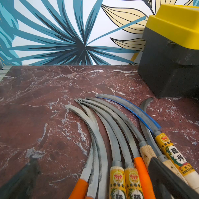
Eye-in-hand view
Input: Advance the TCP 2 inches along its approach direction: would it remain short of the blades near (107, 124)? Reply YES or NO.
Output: YES
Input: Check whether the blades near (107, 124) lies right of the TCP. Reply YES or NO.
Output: YES
